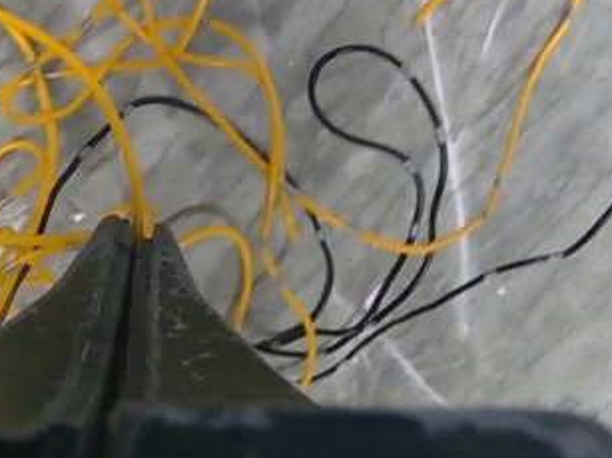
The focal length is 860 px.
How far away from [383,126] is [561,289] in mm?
81

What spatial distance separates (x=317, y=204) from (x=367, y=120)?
2.3 centimetres

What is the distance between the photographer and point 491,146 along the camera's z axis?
0.221m

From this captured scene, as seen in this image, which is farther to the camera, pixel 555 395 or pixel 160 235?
pixel 555 395

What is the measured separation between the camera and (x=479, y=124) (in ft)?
0.711

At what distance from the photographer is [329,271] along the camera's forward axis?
21.5cm

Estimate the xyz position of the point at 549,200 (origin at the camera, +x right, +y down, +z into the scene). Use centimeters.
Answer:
(6.2, -0.8, 23.7)

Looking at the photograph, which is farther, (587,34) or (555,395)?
(555,395)

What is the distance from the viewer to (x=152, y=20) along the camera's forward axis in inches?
6.67

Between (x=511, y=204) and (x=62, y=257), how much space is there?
0.117 metres

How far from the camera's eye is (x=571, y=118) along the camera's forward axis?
0.229 metres

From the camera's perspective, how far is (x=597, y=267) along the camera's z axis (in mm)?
256

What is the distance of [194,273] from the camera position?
19.8 centimetres

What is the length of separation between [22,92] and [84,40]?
16 mm

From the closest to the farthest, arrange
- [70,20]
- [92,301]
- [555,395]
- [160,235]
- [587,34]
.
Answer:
[92,301] < [160,235] < [70,20] < [587,34] < [555,395]

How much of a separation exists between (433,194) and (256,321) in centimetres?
5.4

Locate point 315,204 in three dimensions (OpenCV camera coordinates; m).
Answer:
(0.002, -0.006, 0.205)

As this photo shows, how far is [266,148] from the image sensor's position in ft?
0.633

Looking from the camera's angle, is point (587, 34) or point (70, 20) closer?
point (70, 20)

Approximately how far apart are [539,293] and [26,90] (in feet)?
0.499

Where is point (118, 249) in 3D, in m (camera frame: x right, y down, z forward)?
(-0.027, 0.003, 0.124)

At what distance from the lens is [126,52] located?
6.68 inches

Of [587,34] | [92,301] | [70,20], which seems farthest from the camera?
[587,34]
